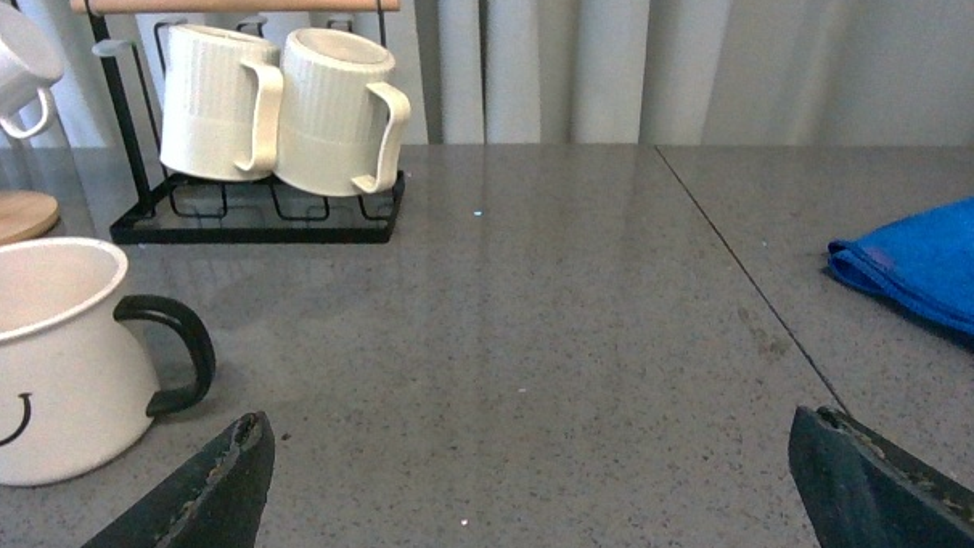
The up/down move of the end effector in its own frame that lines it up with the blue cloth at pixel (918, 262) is 132mm down.
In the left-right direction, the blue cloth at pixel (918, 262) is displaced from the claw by 298mm right.
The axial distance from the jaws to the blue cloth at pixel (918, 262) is 299mm.
